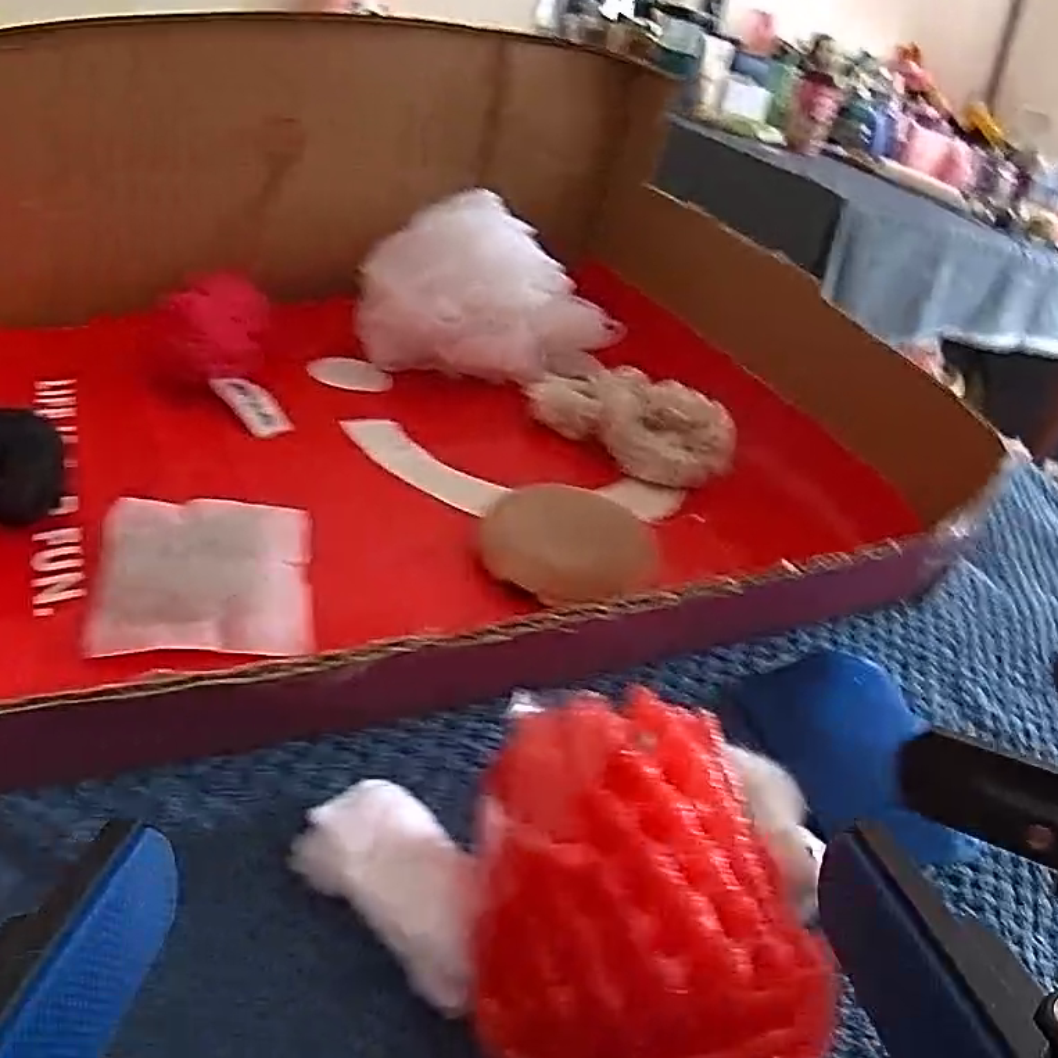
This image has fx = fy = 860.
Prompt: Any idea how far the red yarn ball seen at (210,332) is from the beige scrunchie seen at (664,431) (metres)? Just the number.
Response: 0.170

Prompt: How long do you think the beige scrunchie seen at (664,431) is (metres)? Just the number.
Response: 0.080

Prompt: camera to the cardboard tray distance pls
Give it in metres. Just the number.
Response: 0.296

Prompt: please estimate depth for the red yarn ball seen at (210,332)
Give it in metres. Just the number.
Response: 0.289

